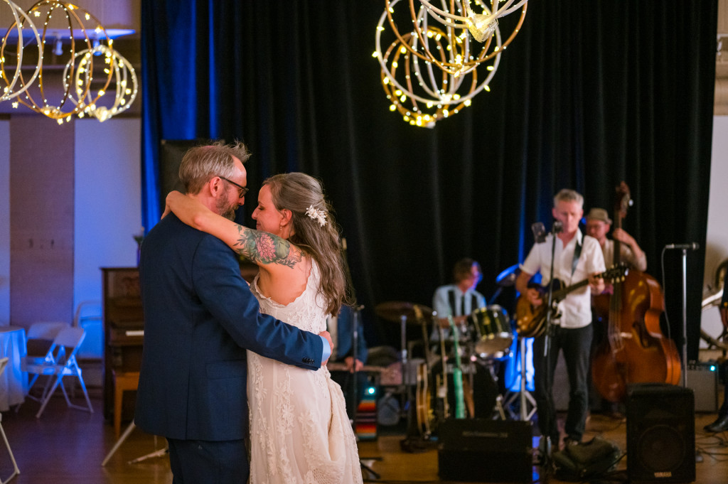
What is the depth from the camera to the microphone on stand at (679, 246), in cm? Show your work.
Edges: (664, 246), (699, 246)
Actual span across the view ≈ 27.4 cm
Apparent span = 699 - 664 = 35 px
Focal length ≈ 680 px
Distance = focal length × actual span / apparent span = 680 × 27.4 / 35 = 532.3 cm
